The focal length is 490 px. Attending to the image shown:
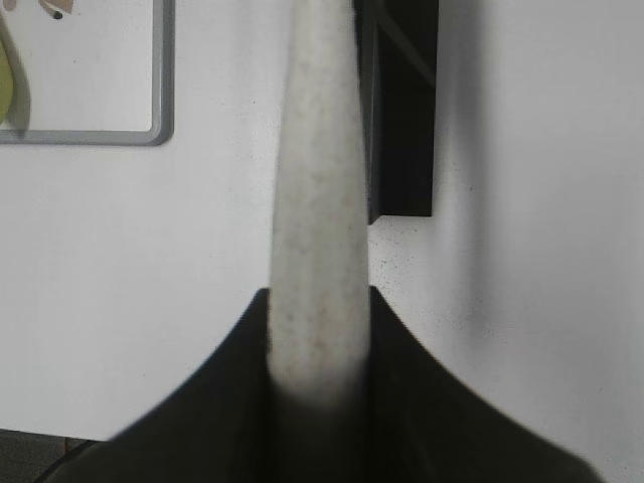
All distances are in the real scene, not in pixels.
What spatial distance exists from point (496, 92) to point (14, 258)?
338mm

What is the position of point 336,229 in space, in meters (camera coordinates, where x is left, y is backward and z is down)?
(-0.002, -0.090, 0.001)

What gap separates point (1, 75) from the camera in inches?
12.30

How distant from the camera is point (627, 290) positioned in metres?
0.291

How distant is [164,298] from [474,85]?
0.789 ft

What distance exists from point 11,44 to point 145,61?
95 millimetres

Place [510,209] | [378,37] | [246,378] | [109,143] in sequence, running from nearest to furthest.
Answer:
[246,378] < [378,37] < [510,209] < [109,143]

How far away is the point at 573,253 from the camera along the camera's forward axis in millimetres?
295

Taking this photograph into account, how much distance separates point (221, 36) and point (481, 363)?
10.34 inches

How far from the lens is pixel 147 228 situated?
1.087 ft

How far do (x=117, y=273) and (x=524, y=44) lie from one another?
29.6 centimetres

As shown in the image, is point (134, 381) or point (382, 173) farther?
point (134, 381)

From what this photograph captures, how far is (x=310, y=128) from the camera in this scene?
0.298 feet

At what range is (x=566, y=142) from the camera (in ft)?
0.958

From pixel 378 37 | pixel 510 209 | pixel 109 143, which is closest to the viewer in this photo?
pixel 378 37

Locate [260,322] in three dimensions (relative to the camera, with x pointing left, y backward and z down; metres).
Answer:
(0.013, -0.102, 0.021)

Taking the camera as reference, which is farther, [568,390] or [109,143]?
[109,143]

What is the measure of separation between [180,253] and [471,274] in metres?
0.188

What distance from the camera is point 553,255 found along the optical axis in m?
0.296

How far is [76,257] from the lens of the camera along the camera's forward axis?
339mm

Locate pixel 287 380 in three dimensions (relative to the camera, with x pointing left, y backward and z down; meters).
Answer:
(0.007, -0.089, 0.028)

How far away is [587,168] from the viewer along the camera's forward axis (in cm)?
29.1

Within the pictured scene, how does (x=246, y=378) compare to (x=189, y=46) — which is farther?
(x=189, y=46)
